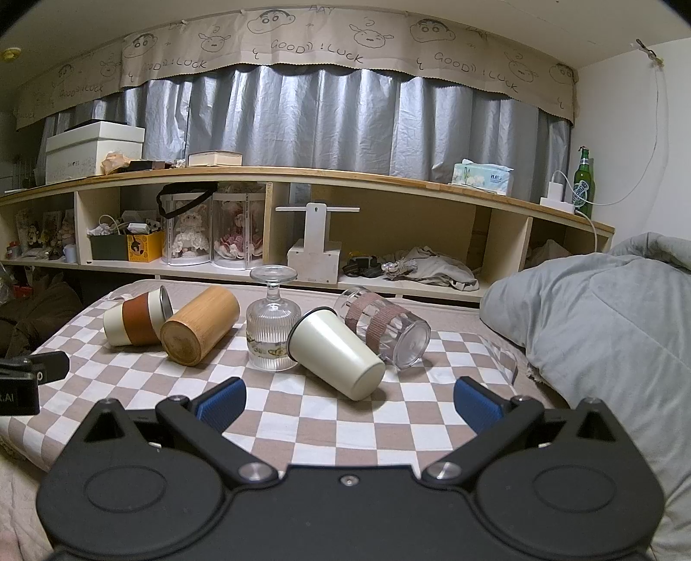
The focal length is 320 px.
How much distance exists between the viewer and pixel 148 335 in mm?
378

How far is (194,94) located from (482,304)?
121.6cm

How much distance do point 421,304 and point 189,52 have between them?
1.203m

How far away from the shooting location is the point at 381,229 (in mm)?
1006

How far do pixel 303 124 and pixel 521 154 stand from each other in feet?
2.548

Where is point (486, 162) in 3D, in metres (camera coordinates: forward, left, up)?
(1.013, -0.477, 0.492)

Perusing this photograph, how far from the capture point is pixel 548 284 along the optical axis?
59.5 cm

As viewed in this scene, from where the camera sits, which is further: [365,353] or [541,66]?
[541,66]

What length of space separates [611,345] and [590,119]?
97.4cm

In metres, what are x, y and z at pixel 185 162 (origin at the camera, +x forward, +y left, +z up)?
(0.719, 0.450, 0.364)

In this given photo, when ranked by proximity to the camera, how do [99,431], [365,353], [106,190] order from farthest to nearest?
[106,190] → [365,353] → [99,431]

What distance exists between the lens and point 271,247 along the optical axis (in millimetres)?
803

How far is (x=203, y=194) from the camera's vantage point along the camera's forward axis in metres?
0.818

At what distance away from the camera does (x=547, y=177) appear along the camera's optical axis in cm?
102.6

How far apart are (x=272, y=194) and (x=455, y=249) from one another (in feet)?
2.067

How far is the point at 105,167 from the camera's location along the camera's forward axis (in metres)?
0.696

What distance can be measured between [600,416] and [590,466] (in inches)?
1.19

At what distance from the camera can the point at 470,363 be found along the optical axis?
44.3 cm

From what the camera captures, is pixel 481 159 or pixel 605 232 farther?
pixel 481 159

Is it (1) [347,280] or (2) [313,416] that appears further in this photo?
(1) [347,280]

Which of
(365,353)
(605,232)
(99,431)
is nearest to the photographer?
(99,431)

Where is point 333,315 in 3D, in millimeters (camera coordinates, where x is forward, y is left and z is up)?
(396, 25, -20)

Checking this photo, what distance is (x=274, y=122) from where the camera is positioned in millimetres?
952
